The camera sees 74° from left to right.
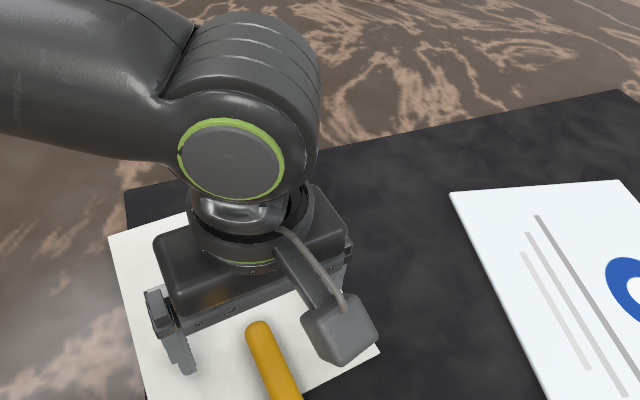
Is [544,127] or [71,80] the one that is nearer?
[71,80]

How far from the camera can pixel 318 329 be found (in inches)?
7.08

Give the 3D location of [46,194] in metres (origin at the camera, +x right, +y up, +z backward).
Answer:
(-0.303, 0.006, -0.472)

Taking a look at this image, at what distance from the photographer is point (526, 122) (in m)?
0.595

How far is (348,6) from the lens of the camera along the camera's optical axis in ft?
2.773

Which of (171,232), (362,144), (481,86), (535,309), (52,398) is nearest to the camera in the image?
(171,232)

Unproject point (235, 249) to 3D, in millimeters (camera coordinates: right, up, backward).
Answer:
(-42, -25, -211)

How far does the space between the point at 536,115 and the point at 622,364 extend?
1.194 feet

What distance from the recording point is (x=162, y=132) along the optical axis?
15.9cm

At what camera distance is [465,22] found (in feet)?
2.717

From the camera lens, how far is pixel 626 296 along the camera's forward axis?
404mm

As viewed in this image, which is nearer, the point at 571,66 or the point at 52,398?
the point at 52,398

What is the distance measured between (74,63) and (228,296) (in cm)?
14.7

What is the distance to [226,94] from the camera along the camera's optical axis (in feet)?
0.494

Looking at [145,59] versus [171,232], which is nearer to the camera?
[145,59]

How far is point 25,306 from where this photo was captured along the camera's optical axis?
15.05 inches

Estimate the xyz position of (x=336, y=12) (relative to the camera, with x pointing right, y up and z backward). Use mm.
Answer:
(32, 362, -824)

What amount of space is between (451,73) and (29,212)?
61.8cm

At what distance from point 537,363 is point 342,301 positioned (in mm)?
263

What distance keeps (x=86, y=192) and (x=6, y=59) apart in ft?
1.205

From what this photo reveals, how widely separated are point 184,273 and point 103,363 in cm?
18.6

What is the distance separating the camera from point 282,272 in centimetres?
25.8

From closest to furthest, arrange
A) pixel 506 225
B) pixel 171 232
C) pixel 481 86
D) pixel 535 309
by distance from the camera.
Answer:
pixel 171 232 → pixel 535 309 → pixel 506 225 → pixel 481 86
